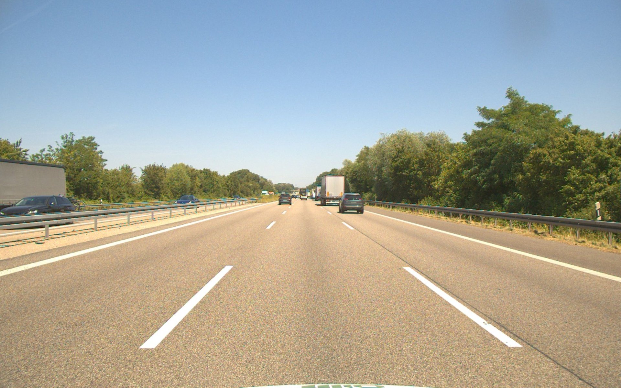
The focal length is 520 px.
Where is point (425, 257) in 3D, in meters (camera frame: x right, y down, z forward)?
(2.74, 1.58, 13.03)

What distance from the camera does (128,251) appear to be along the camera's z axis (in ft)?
43.8

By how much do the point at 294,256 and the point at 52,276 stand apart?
5458mm

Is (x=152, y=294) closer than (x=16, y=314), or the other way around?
(x=16, y=314)

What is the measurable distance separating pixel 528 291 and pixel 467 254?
522 cm

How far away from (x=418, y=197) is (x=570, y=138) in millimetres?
32967

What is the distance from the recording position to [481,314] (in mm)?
6756

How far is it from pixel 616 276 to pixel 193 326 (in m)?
8.39

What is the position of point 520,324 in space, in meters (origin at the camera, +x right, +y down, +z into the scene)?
(2.46, 1.53, 6.26)

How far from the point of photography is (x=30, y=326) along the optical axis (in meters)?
5.96

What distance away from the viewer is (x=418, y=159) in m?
60.1

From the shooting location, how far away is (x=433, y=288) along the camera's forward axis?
28.4 feet

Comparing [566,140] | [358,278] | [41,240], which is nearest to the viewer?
[358,278]

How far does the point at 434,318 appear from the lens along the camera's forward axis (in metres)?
6.63

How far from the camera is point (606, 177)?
902 inches

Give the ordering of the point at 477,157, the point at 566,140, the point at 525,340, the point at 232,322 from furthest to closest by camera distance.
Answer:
the point at 477,157, the point at 566,140, the point at 232,322, the point at 525,340

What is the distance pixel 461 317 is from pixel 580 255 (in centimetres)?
898

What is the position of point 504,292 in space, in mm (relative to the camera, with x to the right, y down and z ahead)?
(3017, 1551, 8343)

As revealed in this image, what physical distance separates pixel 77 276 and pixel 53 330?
3.93 metres

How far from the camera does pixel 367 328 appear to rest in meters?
6.00

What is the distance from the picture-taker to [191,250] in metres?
13.9

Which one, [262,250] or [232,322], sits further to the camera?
[262,250]

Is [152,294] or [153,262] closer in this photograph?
[152,294]
